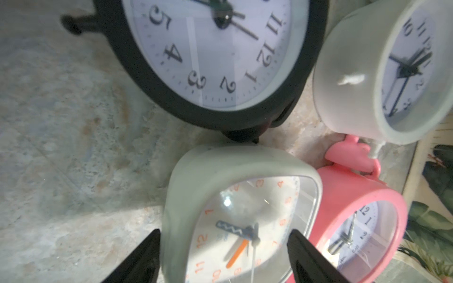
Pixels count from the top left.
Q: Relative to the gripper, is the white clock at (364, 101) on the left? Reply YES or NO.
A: NO
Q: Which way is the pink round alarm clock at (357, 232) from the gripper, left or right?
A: For the pink round alarm clock at (357, 232), it's right.
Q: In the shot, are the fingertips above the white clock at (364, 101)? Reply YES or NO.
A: NO.
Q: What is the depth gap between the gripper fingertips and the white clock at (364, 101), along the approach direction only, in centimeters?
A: Approximately 3.7cm.
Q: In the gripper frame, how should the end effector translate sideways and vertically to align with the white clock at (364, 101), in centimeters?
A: Aligning the claw with the white clock at (364, 101) in the tool frame takes 8.8cm right and 6.6cm up.
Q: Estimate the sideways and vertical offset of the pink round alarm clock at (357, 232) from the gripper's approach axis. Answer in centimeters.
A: The alignment correction needed for the pink round alarm clock at (357, 232) in the gripper's own frame is 12.6cm right and 4.8cm down.
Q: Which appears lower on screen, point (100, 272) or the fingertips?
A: Point (100, 272) is lower in the photo.
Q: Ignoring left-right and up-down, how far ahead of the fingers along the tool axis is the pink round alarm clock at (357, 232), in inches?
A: Approximately 1.4in.
